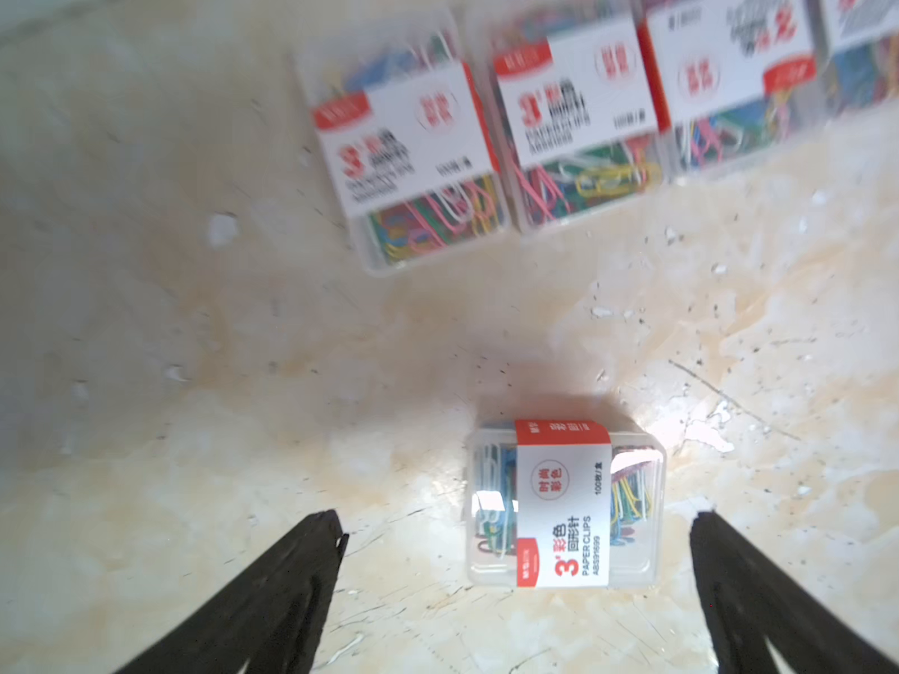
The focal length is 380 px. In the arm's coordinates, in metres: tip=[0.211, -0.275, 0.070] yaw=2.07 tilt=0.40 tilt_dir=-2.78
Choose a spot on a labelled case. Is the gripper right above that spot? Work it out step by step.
Labelled case: pixel (448, 218)
Where the gripper would land: (499, 470)
Error right in the picture ≈ -0.016 m
Error up in the picture ≈ 0.081 m
Picture right, in the arm's axes = (cos(yaw), sin(yaw)) = (cos(2.07), sin(2.07)) = (-0.479, 0.878)
Picture up, in the arm's axes = (-sin(yaw), cos(yaw)) = (-0.878, -0.479)
Move = error right × picture right + error up × picture up = -0.016 × (-0.479, 0.878) + 0.081 × (-0.878, -0.479) = (-0.063, -0.053) m
Target = tip + move = (0.211, -0.275) + (-0.063, -0.053) = (0.148, -0.328) m
Length of the move = √((-0.063)² + (-0.053)²) = 0.082 m
Lined up (within 0.02 m)? 0.082 ≥ 0.02, so no
